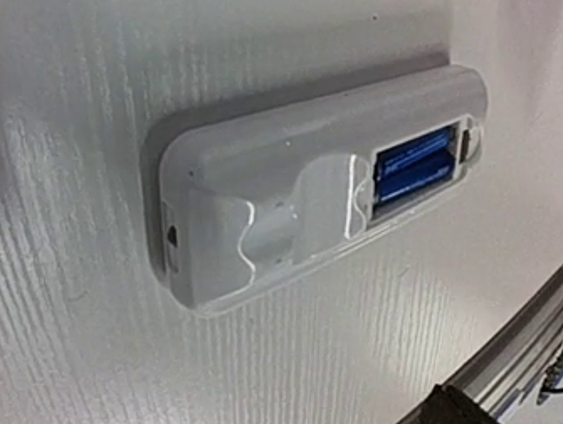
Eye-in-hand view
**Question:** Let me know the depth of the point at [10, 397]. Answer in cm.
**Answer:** 13cm

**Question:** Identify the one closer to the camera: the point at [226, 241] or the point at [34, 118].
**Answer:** The point at [34, 118]

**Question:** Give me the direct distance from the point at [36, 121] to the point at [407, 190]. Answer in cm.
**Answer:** 11cm

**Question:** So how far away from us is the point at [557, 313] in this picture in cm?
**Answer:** 42cm

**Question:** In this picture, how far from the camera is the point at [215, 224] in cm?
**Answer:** 13cm

